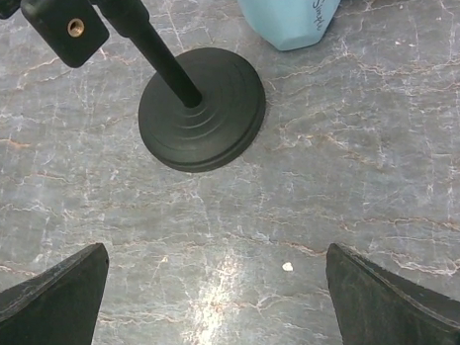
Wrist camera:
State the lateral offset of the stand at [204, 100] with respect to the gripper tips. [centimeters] Left: 1.0 cm.
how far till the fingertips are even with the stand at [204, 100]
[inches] 7.3 in.
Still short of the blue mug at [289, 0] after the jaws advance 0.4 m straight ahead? Nope.
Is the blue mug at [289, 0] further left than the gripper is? Nope.
